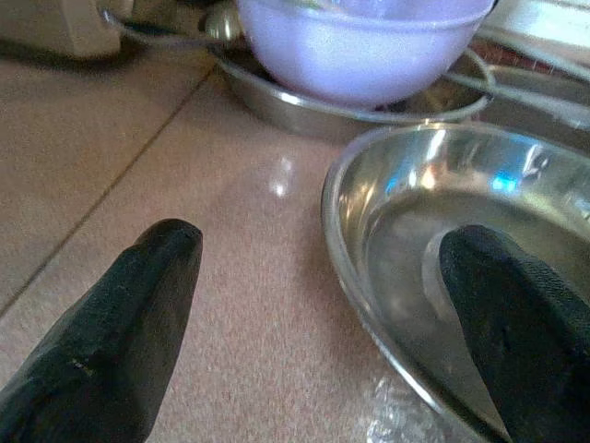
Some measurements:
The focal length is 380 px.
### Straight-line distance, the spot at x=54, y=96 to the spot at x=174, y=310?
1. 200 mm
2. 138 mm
1

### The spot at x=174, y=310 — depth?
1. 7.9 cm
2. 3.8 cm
1

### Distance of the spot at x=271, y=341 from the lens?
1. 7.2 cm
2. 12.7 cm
2

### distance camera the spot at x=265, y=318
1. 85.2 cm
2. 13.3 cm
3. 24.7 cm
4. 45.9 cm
2

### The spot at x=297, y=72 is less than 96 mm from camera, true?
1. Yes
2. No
2

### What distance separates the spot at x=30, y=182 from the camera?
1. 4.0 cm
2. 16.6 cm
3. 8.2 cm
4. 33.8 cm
2

